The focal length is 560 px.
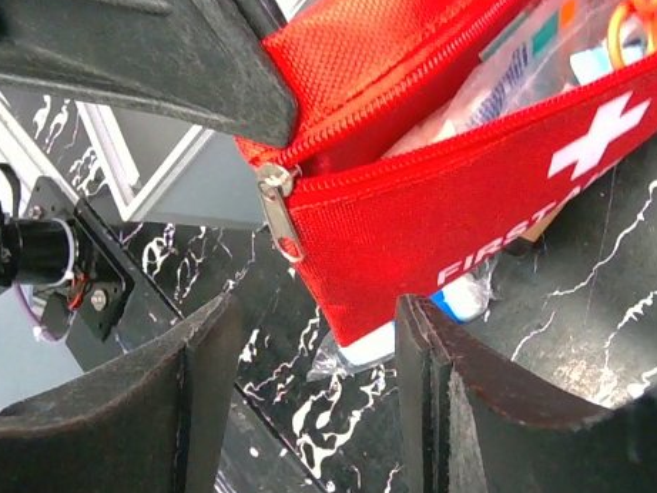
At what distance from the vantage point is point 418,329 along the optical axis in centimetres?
11.4

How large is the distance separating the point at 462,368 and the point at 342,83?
0.201 feet

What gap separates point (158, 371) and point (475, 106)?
3.57 inches

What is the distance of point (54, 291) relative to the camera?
0.561 metres

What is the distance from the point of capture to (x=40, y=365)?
0.592 m

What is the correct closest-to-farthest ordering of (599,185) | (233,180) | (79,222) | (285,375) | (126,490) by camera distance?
1. (126,490)
2. (599,185)
3. (233,180)
4. (285,375)
5. (79,222)

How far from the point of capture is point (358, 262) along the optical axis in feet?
0.509

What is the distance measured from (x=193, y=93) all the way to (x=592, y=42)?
9.8 cm

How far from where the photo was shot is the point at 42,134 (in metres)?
0.610

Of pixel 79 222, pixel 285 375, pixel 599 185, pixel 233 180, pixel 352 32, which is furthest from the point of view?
pixel 79 222

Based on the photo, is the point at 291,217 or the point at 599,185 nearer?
the point at 291,217

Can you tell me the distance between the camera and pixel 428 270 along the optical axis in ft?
0.572

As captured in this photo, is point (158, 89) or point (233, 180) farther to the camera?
point (233, 180)

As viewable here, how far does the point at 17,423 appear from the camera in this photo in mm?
57

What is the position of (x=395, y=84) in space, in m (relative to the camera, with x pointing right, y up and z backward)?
(0.014, 0.033, -0.113)

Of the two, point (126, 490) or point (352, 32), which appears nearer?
point (126, 490)

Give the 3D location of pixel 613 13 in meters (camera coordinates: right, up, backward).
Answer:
(0.070, 0.057, -0.133)

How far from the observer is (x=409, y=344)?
124mm

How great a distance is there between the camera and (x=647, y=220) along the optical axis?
0.258 m

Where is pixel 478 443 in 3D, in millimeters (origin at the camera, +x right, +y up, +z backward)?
(19, -25, -70)

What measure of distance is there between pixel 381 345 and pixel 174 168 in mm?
145

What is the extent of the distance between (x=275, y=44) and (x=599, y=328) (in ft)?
0.741

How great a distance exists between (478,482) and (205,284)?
0.388 metres
